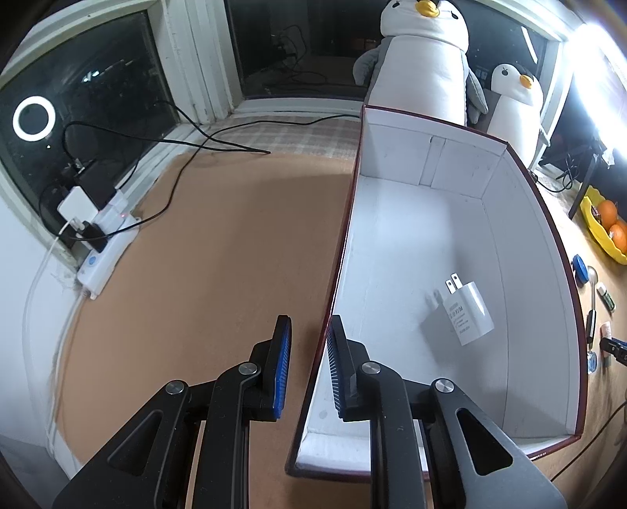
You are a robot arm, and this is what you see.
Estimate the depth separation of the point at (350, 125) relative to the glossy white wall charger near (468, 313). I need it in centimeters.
22.9 cm.
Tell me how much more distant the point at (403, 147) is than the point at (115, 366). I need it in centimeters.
7.1 cm.
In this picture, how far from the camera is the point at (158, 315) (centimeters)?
21.3 cm.
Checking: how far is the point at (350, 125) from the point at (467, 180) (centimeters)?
23.8 cm.
